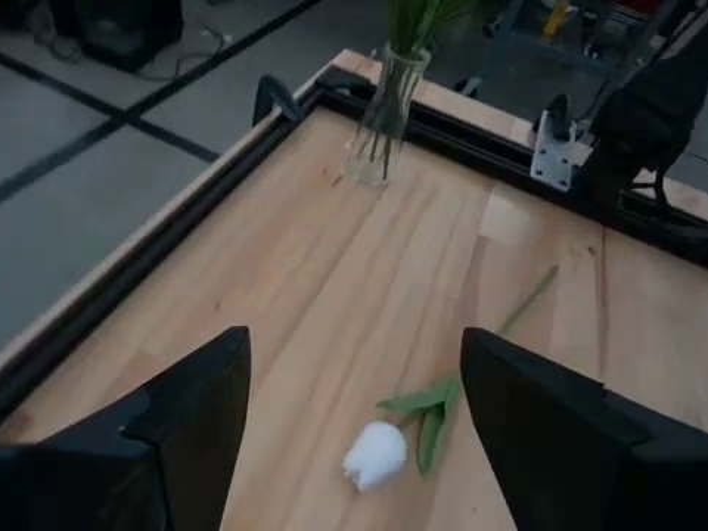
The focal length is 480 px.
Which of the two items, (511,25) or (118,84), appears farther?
(511,25)

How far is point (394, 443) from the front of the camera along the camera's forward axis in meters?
0.322

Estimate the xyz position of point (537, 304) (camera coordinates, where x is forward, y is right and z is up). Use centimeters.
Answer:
(48.3, 18.0, -3.9)

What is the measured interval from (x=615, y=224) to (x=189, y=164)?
5.114 ft

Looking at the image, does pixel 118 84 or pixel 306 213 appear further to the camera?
pixel 118 84

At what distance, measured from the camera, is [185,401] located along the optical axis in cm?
6.8

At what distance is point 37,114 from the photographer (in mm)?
1778

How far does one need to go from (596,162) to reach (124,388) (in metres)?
0.552

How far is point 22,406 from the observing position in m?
0.299

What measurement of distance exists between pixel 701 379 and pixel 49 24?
110.19 inches

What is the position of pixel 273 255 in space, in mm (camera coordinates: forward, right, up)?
(441, -75, 9)

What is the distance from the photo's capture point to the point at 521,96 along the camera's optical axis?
2.752 metres

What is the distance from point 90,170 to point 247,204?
146.9cm

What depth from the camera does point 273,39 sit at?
2.616 meters

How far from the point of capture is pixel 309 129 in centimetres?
59.4

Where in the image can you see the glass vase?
(379, 114)

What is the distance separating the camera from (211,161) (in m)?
1.832

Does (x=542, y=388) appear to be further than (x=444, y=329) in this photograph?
No
